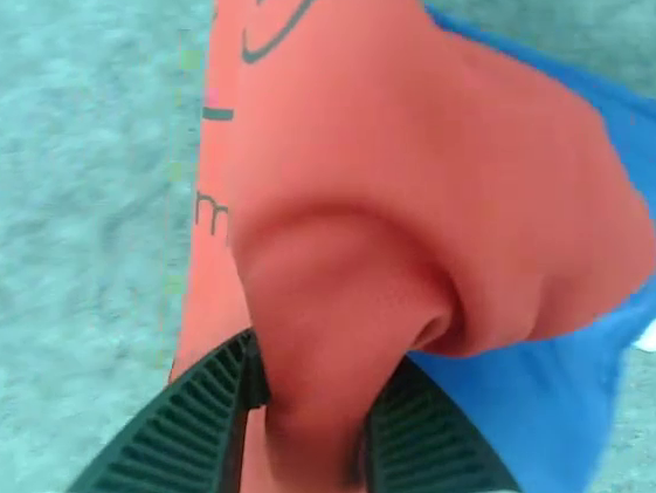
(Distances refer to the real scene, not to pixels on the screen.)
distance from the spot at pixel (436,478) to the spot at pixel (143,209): 19.5 cm
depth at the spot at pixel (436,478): 8.4 cm
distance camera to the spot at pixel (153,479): 8.2 cm
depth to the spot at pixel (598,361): 22.6 cm
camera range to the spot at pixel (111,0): 23.2 cm
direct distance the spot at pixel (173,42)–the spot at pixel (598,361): 23.1 cm
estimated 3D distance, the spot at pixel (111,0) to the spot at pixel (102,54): 2.3 cm
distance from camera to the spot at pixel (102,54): 23.4 cm
